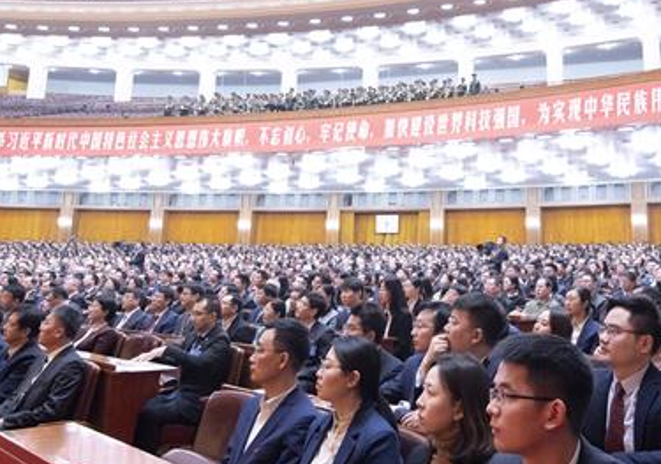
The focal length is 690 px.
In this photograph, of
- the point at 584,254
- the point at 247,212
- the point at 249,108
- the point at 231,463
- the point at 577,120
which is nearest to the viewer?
the point at 231,463

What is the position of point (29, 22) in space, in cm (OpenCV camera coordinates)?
(-853, -603, 1917)

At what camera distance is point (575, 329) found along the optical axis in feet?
15.5

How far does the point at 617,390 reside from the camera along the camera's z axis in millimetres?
2475

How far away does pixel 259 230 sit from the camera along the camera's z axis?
2112cm

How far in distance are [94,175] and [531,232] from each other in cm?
1243

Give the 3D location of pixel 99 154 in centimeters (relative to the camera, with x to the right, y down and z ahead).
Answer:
(-514, -182, 1550)

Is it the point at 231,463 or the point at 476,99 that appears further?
the point at 476,99

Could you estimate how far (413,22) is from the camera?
716 inches

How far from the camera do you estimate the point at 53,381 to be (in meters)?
3.56

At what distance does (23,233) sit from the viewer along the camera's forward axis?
2258 cm

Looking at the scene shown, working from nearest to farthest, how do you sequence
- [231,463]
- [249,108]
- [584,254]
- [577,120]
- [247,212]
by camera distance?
[231,463] < [577,120] < [584,254] < [249,108] < [247,212]

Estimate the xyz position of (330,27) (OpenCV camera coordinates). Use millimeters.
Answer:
(18, -5918, 19096)

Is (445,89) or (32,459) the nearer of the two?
(32,459)

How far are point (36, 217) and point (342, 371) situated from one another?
73.9 feet

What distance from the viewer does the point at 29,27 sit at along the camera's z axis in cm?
1946

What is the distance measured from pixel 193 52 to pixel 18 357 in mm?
18780

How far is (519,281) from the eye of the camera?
30.2ft

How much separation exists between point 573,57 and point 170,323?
56.6ft

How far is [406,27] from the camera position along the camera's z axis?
18.6 meters

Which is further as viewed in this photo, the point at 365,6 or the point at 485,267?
the point at 365,6

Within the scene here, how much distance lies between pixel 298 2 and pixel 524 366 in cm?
1740

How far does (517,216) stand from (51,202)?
14.5m
